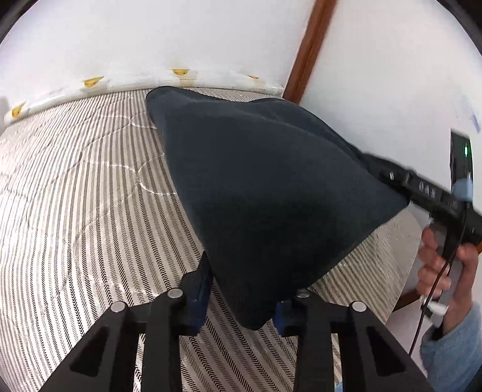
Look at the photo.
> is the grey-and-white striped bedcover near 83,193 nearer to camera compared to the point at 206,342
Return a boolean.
false
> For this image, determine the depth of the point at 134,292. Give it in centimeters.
11.1
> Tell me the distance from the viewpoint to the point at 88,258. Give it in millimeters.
113
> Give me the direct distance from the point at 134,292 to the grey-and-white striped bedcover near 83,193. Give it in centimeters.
12.0
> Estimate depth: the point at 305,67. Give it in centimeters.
56.9
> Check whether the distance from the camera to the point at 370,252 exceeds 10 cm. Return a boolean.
true
